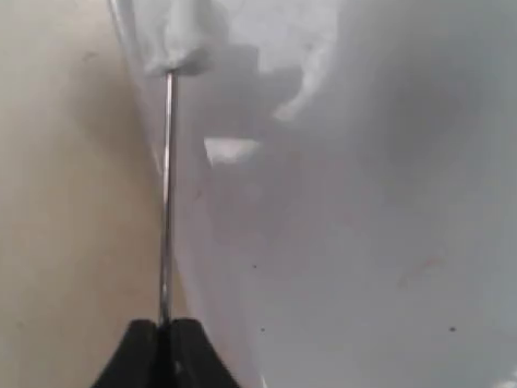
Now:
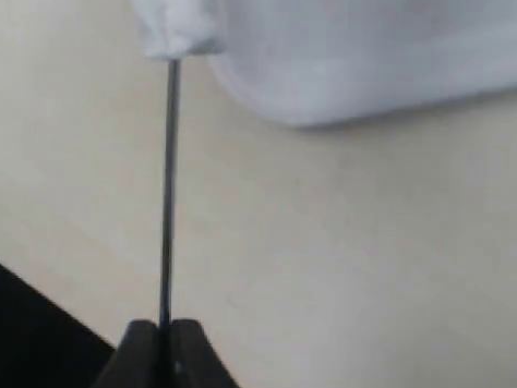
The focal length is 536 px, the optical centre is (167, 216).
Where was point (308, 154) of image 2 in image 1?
out of view
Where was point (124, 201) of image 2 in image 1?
out of view
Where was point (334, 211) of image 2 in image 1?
out of view
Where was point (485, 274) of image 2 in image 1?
out of view
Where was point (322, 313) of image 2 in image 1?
out of view
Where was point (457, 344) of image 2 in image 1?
out of view
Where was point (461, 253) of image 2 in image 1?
out of view
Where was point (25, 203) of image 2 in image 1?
out of view
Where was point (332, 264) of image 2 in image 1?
out of view
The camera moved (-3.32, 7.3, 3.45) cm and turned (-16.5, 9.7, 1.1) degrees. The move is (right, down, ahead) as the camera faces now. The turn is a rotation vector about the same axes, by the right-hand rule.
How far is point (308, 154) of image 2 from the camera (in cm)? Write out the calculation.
In image 1: out of view, so can't triangulate
Depth by eye ≈ 18.7 cm
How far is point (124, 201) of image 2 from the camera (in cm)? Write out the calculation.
In image 1: out of view, so can't triangulate
Depth by eye ≈ 22.2 cm
